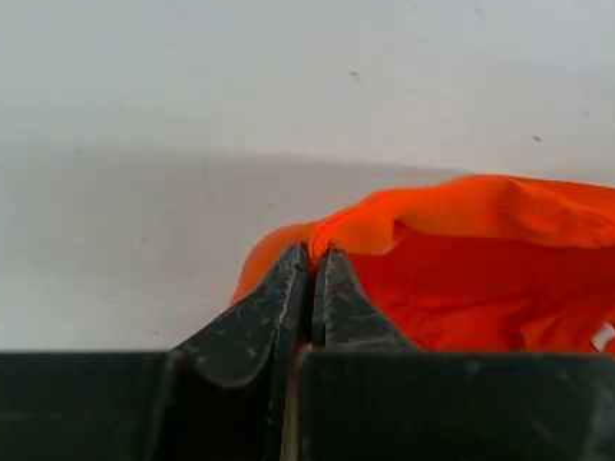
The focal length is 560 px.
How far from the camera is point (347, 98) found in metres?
0.557

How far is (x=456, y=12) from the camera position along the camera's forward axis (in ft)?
1.979

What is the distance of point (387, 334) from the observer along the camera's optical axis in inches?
3.48

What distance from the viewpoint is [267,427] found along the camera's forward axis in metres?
0.061

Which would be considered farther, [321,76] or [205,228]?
[321,76]

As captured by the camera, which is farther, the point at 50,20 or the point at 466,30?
the point at 466,30

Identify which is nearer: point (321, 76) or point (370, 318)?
point (370, 318)

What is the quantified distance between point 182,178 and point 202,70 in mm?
110

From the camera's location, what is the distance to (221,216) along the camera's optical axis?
511mm

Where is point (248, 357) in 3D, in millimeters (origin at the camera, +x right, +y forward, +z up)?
(-8, 79, -17)

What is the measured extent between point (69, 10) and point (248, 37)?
6.70 inches

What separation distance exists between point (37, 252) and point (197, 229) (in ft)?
0.429

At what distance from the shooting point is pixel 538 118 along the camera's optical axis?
58.7 centimetres

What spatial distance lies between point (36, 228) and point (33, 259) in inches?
1.06

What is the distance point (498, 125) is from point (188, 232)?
13.13 inches

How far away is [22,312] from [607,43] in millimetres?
667

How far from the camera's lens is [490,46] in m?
0.600

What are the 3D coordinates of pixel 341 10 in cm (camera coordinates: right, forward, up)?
(3.6, 58.0, 23.2)

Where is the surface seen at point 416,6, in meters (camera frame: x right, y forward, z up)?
(0.119, 0.596, 0.245)

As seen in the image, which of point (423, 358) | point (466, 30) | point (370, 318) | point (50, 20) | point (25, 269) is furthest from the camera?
point (466, 30)

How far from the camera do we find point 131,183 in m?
0.505

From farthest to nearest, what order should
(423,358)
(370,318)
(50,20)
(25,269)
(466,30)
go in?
(466,30), (50,20), (25,269), (370,318), (423,358)

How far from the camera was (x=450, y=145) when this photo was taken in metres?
0.563
